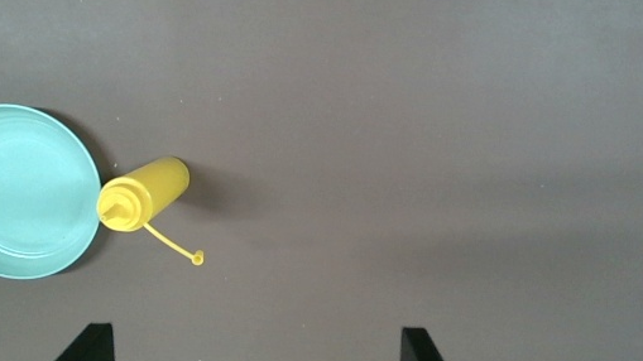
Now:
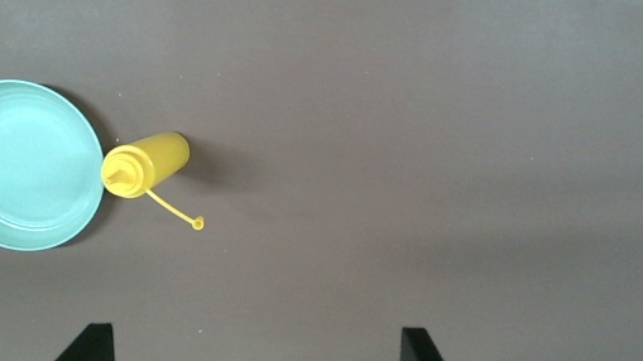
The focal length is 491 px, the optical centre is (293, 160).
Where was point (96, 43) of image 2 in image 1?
[94, 66]
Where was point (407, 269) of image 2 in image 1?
[413, 299]
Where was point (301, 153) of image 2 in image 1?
[304, 179]
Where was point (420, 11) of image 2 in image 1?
[427, 35]
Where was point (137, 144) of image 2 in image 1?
[134, 175]
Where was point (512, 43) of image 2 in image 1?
[522, 68]
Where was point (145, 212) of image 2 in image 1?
[143, 242]
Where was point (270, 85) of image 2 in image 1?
[273, 110]
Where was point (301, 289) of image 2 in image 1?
[304, 319]
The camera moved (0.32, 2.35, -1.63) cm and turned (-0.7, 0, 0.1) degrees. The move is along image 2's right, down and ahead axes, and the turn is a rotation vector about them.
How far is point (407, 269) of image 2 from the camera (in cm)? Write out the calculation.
Match in image 1: (413, 299)
Lens distortion: small
Without the rotation = (413, 299) rotated by (0.7, 0, -0.1) degrees = (413, 292)
Parallax in y = 292 - 269 = 23 px
Pixels from centre = 292 - 160 = 132 px
Depth = (focal length * move down - pixels from centre * move ahead) / parallax = (491 * 2.35 - 132 * (-1.63)) / 23 = (1153.85 - (-215.16)) / 23 = 1369.01 / 23 = 59.5 cm
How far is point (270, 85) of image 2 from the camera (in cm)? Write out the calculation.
Match in image 1: (273, 110)
Lens distortion: small
Without the rotation = (273, 110) rotated by (0.7, 0, -0.1) degrees = (273, 104)
Parallax in y = 104 - 85 = 19 px
Pixels from centre = 104 - 160 = -56 px
Depth = (focal length * move down - pixels from centre * move ahead) / parallax = (491 * 2.35 - (-56) * (-1.63)) / 19 = (1153.85 - 91.28) / 19 = 1062.57 / 19 = 55.9 cm
